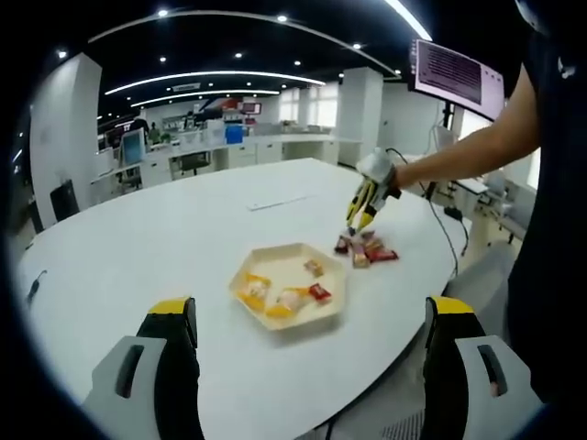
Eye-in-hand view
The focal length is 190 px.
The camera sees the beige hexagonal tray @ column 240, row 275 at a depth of 34.0 cm.
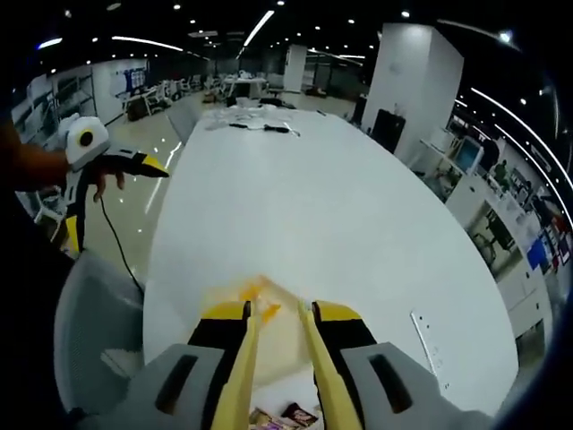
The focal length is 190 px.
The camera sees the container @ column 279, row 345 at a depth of 27.9 cm.
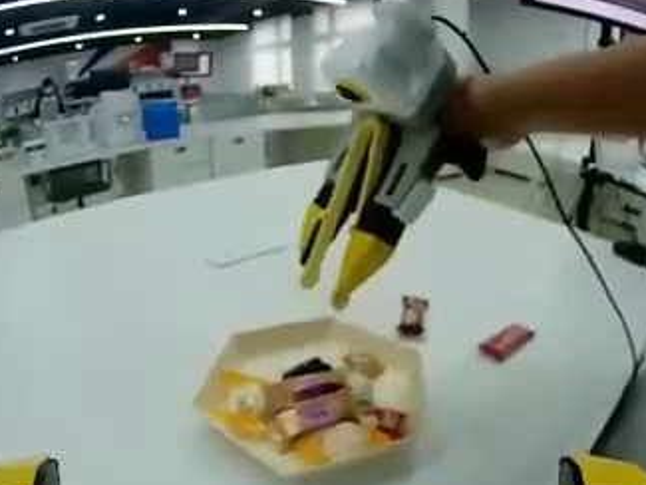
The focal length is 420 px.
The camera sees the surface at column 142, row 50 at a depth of 577.9 cm.
